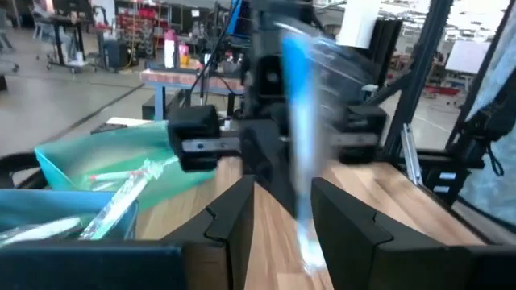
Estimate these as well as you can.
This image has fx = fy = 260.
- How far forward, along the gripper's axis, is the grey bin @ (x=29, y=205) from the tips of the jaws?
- About 15.6 cm.
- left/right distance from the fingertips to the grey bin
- 27.3 cm left.
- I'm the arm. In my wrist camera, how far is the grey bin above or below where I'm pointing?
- 10.8 cm down.
